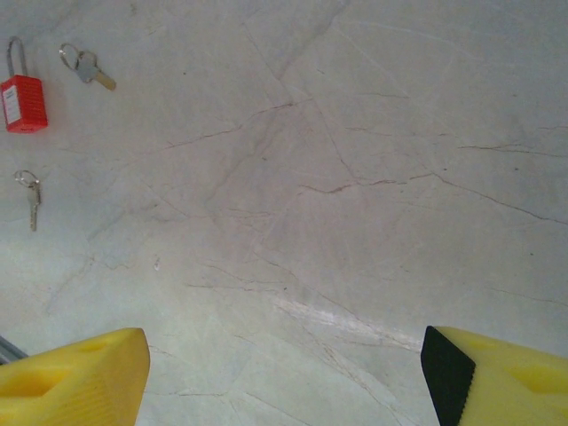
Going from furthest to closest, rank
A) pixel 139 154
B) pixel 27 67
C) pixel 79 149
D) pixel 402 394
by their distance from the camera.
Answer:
pixel 27 67 → pixel 79 149 → pixel 139 154 → pixel 402 394

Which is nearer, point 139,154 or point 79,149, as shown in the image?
point 139,154

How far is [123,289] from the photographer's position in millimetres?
294

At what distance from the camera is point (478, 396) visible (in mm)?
68

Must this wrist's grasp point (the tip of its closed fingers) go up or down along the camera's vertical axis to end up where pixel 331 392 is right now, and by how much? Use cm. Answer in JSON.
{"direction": "down", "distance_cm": 6.6}

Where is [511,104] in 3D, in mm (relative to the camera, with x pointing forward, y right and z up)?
(138, 93, 44)

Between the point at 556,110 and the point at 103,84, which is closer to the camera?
the point at 556,110

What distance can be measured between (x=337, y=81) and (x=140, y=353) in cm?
14.9

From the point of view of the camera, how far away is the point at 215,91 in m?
0.217

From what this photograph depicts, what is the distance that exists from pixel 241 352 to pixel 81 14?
0.965ft

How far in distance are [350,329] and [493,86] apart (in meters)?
0.132

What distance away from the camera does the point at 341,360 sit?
0.628ft

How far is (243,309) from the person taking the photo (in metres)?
0.225

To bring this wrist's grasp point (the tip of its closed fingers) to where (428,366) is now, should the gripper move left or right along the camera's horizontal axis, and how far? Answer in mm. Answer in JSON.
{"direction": "right", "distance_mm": 37}

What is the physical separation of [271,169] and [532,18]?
0.435 ft

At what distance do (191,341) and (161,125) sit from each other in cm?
15.7

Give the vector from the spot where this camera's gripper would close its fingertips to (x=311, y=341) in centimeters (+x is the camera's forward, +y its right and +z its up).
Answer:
(10.7, 1.7, -3.8)

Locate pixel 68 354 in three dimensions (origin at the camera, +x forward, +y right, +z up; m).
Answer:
(0.075, -0.046, -0.030)

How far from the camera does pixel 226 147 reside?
8.55 inches

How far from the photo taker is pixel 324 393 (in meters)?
0.199

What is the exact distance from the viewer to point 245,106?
206mm

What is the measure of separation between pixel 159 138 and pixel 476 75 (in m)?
0.198

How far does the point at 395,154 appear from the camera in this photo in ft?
0.538

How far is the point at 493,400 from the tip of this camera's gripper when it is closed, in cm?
4.8

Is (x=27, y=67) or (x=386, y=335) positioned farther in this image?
(x=27, y=67)

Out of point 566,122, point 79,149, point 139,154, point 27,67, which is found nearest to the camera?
point 566,122

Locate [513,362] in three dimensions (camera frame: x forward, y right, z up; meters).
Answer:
(0.070, 0.047, -0.030)
